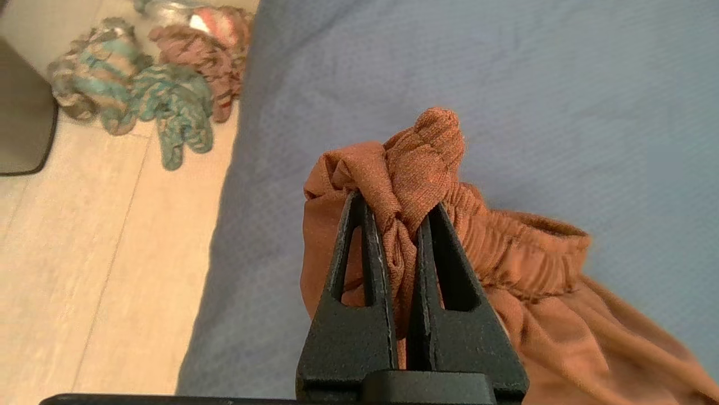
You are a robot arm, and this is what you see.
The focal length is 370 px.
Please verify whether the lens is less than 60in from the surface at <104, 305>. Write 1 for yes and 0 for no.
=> 1
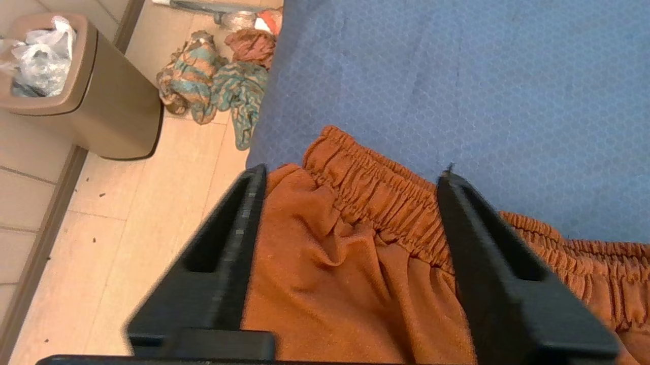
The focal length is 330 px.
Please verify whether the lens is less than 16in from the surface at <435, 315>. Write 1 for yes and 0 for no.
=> 1
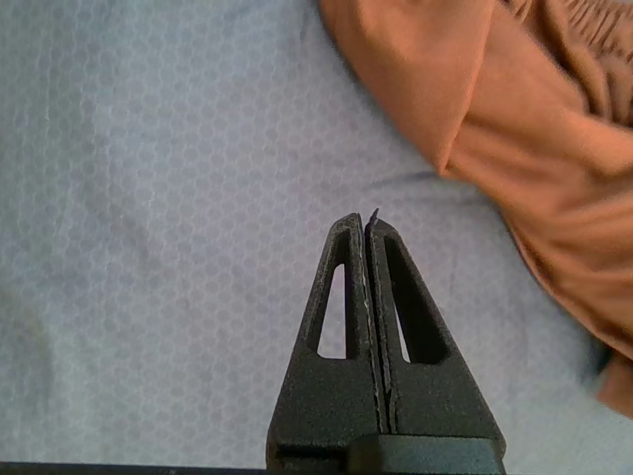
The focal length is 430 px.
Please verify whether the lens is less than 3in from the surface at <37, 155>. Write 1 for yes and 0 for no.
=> 0
